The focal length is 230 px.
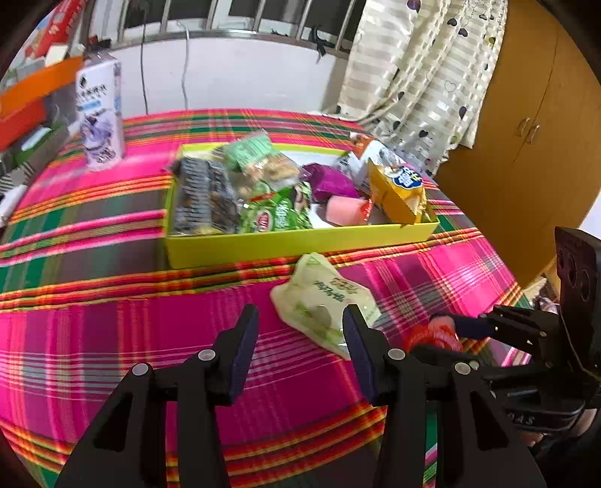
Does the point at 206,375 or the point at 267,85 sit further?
the point at 267,85

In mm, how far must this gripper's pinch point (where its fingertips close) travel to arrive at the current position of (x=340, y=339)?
33

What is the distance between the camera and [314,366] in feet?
0.447

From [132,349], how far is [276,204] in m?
0.149

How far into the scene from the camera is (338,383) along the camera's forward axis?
0.131 m

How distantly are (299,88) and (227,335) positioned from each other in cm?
79.0

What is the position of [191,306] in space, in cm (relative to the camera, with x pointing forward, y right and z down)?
(14.3, -7.4, 3.7)

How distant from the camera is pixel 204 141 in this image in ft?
1.015

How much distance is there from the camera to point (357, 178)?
271 millimetres

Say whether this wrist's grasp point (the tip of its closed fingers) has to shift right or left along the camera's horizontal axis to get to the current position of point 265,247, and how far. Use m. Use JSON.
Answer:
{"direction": "left", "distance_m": 0.025}

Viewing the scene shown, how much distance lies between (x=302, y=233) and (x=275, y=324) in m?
0.069

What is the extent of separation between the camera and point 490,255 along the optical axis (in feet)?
0.967

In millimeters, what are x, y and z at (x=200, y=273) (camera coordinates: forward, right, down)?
(161, -74, 16)

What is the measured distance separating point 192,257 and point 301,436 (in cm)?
14.0

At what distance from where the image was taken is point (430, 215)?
0.807 ft

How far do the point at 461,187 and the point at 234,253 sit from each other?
3.620 ft

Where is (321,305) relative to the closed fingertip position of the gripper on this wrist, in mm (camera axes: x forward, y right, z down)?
(12, 15, -1)

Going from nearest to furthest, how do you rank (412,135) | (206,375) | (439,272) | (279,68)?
(206,375) < (439,272) < (279,68) < (412,135)

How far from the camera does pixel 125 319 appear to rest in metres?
0.121

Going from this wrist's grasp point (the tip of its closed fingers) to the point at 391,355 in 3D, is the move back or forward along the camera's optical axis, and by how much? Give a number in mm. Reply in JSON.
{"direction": "back", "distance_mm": 56}

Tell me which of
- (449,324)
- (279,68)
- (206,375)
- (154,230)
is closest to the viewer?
(206,375)

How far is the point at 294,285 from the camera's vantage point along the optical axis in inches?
6.16

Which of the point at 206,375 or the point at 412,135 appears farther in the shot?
the point at 412,135

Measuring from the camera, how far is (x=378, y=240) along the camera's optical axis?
0.712ft

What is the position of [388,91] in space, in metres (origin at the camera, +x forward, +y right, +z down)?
(0.583, 0.295, -0.531)

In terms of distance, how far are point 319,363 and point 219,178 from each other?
0.159 metres
